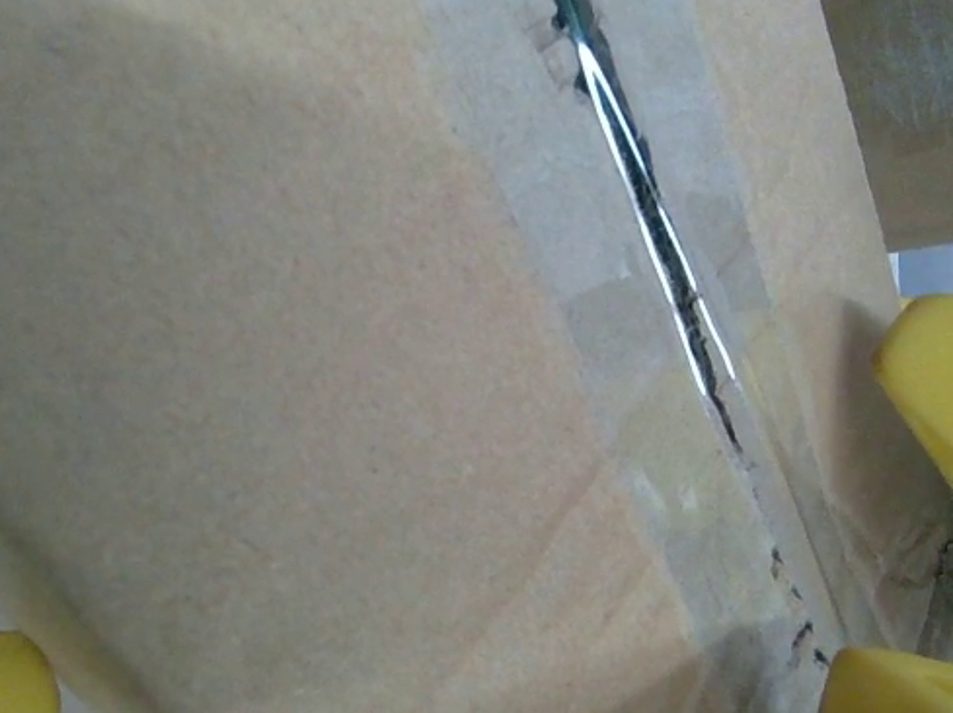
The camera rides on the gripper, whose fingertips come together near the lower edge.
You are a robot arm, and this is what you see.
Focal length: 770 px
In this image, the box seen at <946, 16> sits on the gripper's right.
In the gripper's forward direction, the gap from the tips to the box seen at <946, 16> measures 207 millimetres.
